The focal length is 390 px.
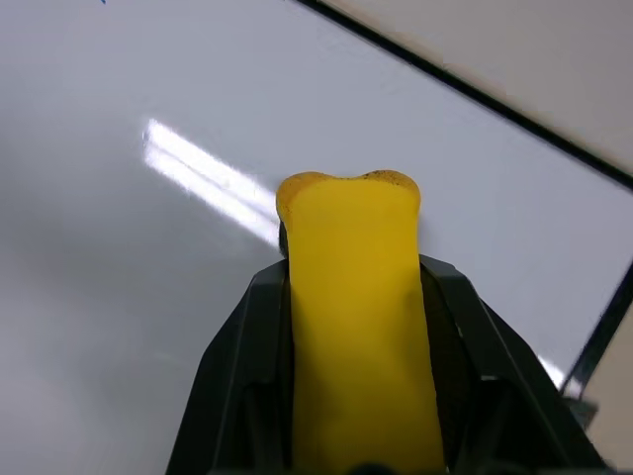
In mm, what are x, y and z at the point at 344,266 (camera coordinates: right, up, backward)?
(7, -6, -84)

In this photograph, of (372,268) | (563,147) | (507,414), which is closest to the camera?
(507,414)

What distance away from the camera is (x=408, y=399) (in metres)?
0.07

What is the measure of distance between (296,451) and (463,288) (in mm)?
46

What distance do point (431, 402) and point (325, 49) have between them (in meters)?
0.11

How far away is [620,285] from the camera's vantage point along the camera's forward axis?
0.12 metres

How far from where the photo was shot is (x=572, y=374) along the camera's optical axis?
0.11 metres

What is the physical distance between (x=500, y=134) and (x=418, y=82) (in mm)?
32

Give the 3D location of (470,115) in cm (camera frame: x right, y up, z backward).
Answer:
(5.2, 4.0, -12.7)

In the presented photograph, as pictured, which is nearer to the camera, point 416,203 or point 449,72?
point 416,203

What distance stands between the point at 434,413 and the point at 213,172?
9.4 centimetres

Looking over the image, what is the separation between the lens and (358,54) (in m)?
0.13

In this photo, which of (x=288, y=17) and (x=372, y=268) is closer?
(x=372, y=268)

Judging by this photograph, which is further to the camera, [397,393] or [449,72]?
[449,72]

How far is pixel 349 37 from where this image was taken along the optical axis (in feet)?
0.43

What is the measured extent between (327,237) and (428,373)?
35 millimetres

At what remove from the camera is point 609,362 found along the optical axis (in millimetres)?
113

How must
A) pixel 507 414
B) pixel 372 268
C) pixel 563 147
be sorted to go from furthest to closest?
pixel 563 147
pixel 372 268
pixel 507 414

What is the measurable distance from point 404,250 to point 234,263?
0.186 ft

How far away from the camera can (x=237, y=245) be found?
4.85 inches

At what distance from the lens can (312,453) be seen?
0.241ft

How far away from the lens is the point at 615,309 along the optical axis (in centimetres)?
11.6

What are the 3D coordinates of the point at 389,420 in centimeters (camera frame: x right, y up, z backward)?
(1.5, -3.5, -7.4)
